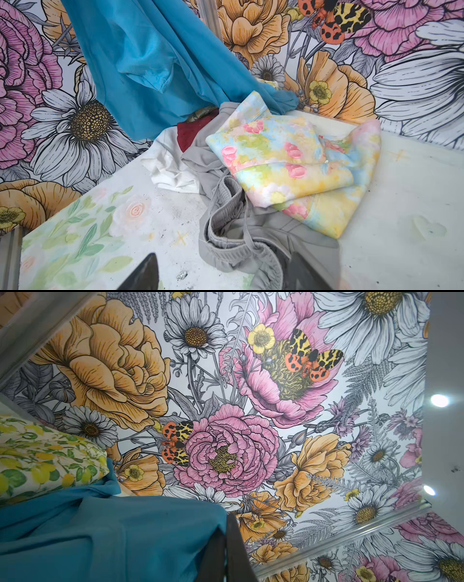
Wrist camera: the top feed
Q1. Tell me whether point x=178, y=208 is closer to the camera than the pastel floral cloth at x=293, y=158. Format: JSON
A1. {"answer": false}

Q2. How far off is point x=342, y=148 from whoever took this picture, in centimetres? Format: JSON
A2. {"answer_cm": 38.2}

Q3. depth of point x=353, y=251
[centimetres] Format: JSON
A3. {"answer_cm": 25.8}

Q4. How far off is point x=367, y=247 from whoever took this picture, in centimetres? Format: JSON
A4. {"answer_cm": 25.8}

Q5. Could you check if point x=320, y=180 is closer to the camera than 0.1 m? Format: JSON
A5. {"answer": false}

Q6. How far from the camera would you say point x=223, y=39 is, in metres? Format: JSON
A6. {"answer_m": 0.649}

